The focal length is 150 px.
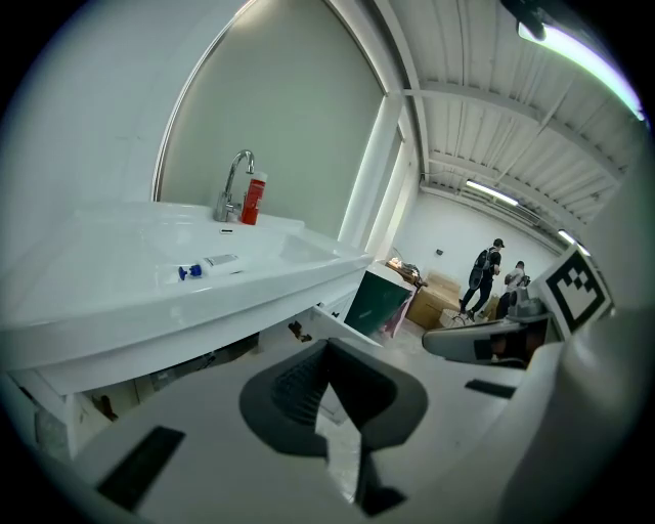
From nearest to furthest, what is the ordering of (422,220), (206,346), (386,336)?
(206,346) < (386,336) < (422,220)

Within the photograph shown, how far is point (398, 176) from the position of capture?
2.434 metres

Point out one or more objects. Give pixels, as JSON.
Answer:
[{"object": "sink", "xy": [123, 306]}]

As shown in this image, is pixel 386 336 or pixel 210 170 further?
pixel 386 336

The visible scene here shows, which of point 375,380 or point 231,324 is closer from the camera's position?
point 375,380

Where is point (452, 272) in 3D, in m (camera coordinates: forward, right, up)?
(3.535, 3.410, -0.286)

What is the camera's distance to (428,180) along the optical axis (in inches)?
141.82

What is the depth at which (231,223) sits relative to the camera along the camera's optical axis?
0.508 metres

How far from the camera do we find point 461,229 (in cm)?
337.0

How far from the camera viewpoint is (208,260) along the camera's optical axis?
391 millimetres

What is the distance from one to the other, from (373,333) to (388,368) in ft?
4.727

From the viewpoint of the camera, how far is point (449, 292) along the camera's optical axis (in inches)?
73.73

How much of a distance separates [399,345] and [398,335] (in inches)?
6.54

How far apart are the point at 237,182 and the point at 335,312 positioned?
74.5cm

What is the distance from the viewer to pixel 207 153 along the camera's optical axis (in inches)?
18.56

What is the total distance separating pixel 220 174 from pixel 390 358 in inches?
33.05

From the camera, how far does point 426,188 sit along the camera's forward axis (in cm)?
365.3

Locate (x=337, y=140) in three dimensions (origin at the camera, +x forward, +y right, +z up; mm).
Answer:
(1039, 77, 965)
